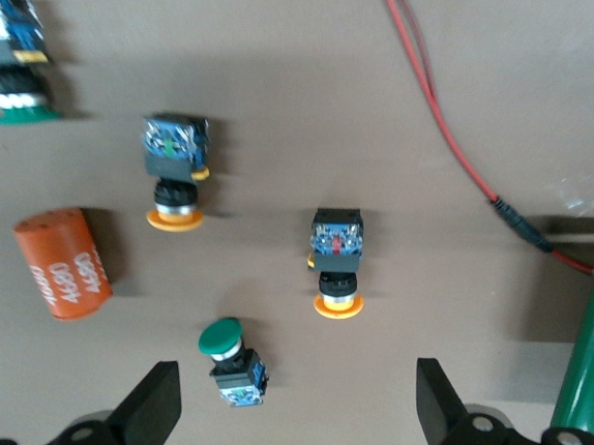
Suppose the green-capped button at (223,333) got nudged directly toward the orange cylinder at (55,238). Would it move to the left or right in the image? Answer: left
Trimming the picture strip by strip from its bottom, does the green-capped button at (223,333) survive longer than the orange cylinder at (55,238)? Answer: no
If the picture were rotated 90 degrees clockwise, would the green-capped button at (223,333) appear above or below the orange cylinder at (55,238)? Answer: below
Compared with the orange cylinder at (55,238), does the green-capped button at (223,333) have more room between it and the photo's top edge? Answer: yes
